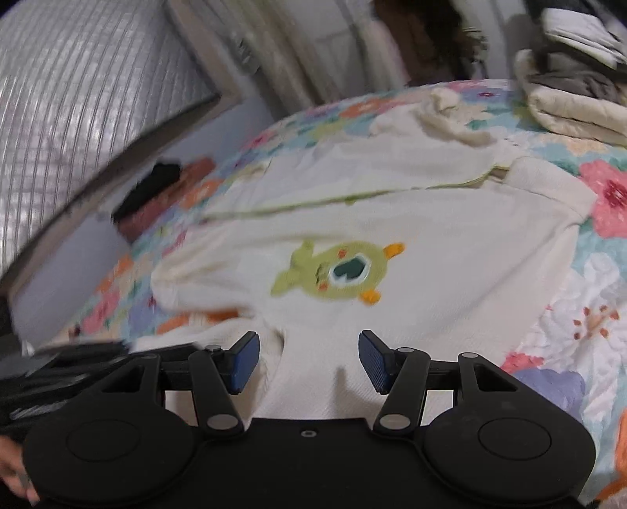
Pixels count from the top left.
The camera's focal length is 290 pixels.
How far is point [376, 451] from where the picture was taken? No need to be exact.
0.05 metres
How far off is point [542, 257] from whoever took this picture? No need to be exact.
0.22 metres
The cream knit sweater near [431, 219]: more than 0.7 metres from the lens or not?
no
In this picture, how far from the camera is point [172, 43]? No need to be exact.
1.03 metres
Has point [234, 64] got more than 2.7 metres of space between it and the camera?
no
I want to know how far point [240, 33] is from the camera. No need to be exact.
1.13 metres
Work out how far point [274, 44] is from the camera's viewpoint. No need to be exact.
1.18 metres
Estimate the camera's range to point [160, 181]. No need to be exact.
0.98 metres
